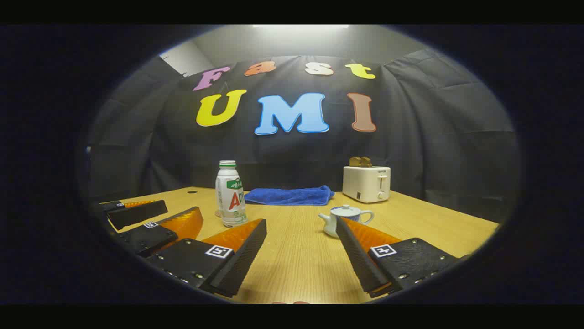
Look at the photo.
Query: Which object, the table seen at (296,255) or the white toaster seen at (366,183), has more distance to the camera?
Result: white toaster
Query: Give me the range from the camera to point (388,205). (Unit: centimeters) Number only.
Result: 42.0
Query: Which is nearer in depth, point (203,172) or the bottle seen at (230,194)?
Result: bottle seen at (230,194)
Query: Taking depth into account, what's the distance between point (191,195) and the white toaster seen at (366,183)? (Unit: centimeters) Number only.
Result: 75.2
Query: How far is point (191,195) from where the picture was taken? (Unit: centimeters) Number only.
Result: 61.3
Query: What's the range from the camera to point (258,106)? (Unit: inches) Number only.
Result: 27.6
